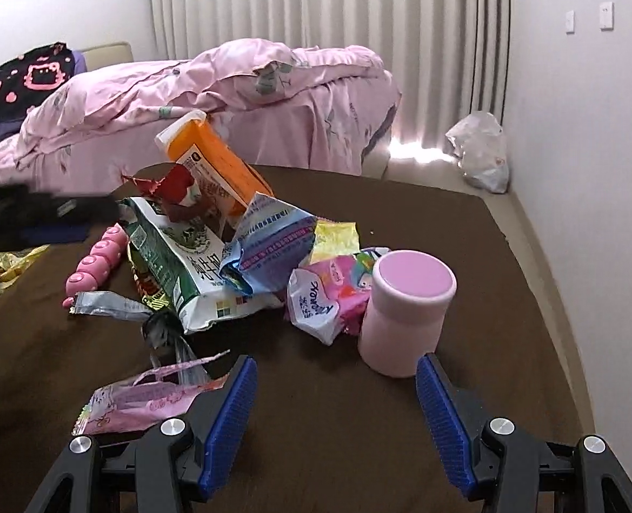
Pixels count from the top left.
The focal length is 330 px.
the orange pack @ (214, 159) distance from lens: 22.8 centimetres
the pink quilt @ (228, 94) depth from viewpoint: 53.5 centimetres
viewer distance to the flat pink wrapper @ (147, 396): 16.0 centimetres
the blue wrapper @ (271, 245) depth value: 22.1 centimetres
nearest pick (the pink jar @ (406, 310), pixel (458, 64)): the pink jar @ (406, 310)
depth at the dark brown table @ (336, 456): 15.6 centimetres
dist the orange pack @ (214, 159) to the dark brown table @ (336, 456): 20.9 centimetres
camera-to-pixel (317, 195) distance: 42.0 centimetres
